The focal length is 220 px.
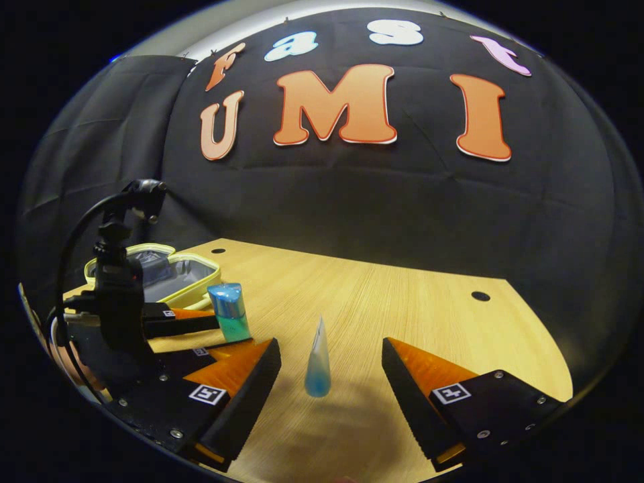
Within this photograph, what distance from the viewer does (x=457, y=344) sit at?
27.1cm

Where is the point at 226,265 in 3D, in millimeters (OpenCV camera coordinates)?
(-292, 80, 610)

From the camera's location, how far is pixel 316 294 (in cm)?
46.3

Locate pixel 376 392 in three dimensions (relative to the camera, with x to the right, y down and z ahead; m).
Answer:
(0.067, 0.217, 0.205)

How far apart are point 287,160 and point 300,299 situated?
0.439 metres

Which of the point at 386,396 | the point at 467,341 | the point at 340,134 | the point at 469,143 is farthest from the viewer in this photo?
the point at 340,134

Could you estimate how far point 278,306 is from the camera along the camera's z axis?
414mm

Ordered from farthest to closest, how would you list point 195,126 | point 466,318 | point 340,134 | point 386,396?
point 195,126 → point 340,134 → point 466,318 → point 386,396

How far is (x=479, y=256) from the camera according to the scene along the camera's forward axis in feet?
1.575

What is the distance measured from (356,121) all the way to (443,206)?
331 millimetres

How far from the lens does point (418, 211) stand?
1.665 ft

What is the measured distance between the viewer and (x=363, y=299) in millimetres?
441

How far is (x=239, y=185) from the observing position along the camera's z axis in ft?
2.272

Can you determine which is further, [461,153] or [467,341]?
[461,153]

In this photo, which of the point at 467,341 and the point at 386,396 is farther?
the point at 467,341

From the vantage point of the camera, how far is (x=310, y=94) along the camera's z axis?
0.481 meters

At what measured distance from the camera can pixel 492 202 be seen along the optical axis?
407 mm

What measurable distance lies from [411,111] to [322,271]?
21.10 inches

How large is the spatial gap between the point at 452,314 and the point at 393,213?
320 mm

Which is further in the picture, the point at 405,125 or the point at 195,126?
the point at 195,126

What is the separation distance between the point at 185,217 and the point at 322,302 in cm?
82.6

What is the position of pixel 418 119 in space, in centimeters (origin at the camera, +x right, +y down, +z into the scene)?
(22.8, -34.0, 40.5)

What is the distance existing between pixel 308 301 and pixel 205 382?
0.365 metres
